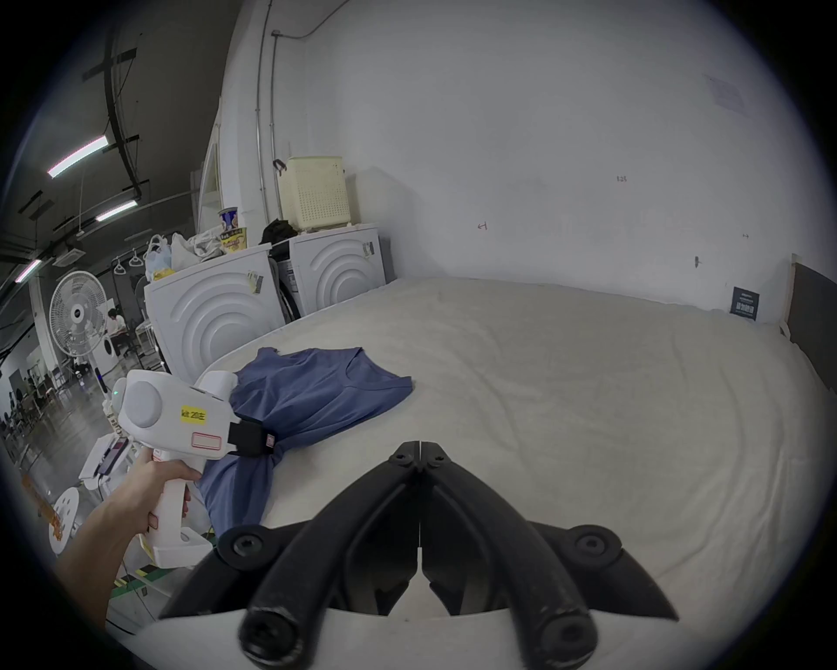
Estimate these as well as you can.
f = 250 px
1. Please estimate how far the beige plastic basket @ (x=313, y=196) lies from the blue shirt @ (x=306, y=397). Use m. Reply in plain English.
Roughly 1.283 m in a straight line.
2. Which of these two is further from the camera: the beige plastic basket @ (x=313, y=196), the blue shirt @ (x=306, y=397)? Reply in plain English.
The beige plastic basket is further away.
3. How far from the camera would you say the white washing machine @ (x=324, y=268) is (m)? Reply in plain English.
Approximately 1.103 m.
